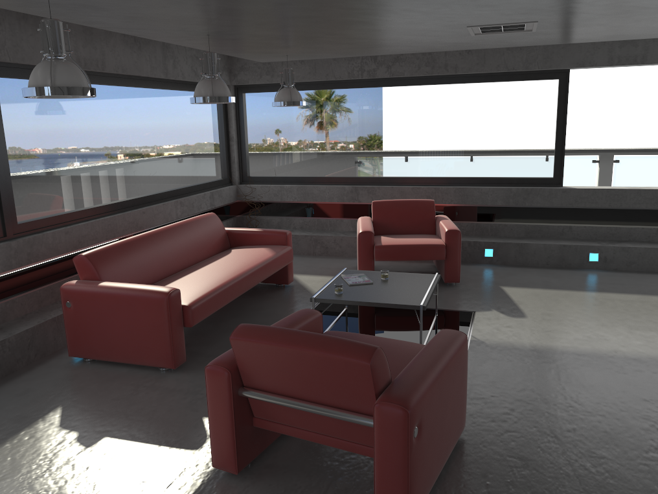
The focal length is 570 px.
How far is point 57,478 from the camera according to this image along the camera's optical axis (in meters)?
3.20

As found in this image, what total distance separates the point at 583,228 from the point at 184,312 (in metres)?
5.41

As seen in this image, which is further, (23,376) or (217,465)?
(23,376)

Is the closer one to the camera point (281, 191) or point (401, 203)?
point (401, 203)

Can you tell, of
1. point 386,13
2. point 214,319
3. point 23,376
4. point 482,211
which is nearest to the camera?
point 386,13

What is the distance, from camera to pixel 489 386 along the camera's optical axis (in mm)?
4159

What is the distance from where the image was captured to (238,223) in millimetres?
9007

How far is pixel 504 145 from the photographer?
306 inches

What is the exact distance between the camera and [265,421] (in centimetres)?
317

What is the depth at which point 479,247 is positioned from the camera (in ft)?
24.9

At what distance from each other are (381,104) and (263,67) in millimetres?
1807

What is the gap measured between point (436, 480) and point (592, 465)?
89cm

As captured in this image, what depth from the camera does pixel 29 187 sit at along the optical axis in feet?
17.3

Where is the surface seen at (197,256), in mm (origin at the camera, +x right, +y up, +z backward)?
(-1405, -100, -6121)

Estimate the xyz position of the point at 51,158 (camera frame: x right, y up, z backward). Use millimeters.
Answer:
(-2659, 847, -5501)

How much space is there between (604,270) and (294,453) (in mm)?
5316

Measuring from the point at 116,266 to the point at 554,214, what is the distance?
5.51 metres

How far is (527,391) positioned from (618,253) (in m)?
3.83

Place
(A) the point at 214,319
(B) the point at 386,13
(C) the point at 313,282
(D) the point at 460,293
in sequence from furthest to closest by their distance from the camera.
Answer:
(C) the point at 313,282 > (D) the point at 460,293 > (A) the point at 214,319 > (B) the point at 386,13

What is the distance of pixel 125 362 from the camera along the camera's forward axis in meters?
4.61

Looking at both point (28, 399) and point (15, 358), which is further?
point (15, 358)

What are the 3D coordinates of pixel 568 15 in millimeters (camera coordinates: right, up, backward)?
(1831, 1766, -4386)

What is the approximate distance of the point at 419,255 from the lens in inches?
255
